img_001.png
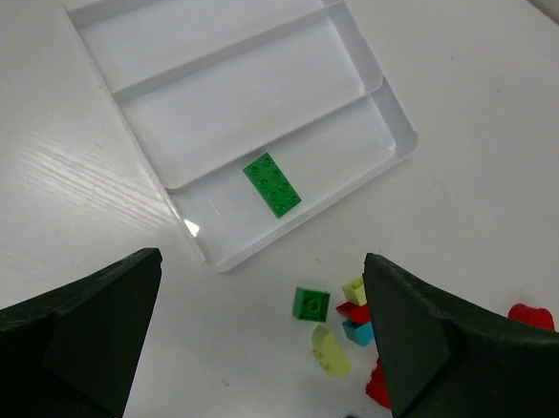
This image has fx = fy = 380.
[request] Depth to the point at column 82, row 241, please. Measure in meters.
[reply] Its depth is about 0.35 m.
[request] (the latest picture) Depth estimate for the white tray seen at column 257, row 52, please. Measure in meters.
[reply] It's about 0.41 m away.
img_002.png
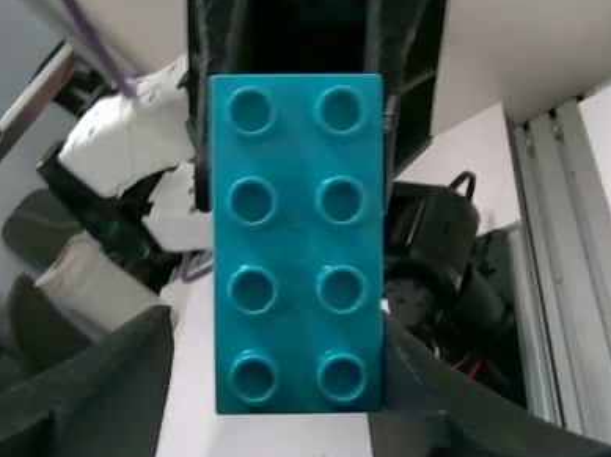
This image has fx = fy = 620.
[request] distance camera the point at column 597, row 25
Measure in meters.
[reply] Somewhere near 0.62 m.
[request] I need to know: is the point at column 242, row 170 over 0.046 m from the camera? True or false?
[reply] true
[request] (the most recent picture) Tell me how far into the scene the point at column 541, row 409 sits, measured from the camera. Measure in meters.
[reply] I'd estimate 0.42 m.
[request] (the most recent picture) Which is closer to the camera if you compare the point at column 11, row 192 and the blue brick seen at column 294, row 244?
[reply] It's the blue brick seen at column 294, row 244.
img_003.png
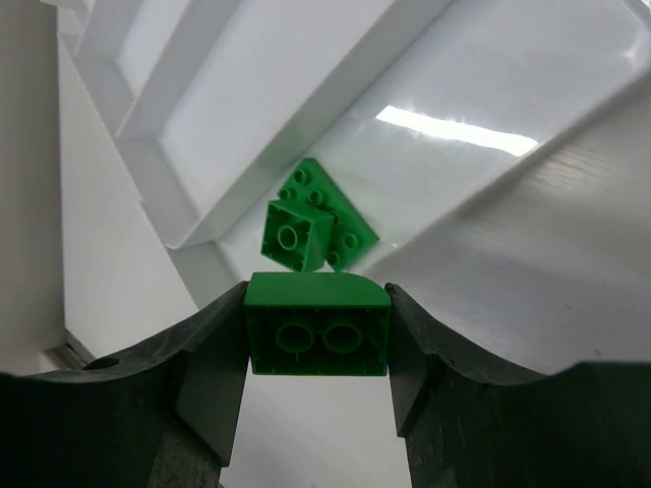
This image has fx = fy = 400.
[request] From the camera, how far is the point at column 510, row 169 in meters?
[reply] It's about 0.18 m away.
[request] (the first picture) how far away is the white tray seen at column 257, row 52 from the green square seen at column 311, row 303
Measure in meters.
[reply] I'd say 0.27 m.
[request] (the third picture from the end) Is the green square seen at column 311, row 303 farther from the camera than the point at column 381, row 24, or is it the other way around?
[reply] The point at column 381, row 24, by depth.
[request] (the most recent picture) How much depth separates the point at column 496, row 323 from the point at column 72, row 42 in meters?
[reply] Roughly 0.12 m farther from the camera.
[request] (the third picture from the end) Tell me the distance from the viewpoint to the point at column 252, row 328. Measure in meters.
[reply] That's 0.39 m.
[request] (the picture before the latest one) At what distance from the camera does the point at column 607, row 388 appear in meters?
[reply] 0.41 m or so.
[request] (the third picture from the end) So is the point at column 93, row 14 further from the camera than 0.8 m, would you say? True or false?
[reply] false
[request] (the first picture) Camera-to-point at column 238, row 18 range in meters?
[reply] Estimated at 0.40 m.
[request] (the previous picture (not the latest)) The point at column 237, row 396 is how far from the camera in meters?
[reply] 0.11 m from the camera.
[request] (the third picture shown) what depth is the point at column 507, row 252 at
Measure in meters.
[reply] Somewhere near 0.19 m.
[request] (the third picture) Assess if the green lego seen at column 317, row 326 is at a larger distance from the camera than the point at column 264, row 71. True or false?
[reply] false
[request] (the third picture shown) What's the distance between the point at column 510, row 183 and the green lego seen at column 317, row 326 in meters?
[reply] Estimated: 0.11 m.
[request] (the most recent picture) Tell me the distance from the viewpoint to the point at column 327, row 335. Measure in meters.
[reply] Maybe 0.13 m.
